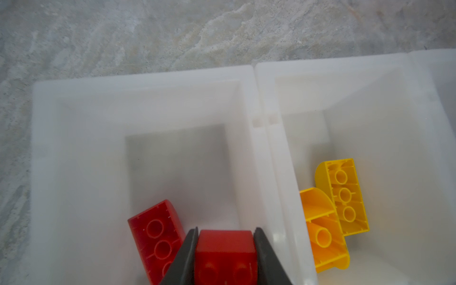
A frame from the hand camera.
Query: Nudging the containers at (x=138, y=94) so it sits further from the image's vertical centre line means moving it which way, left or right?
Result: left
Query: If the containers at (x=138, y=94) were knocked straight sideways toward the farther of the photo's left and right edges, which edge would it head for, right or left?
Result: right
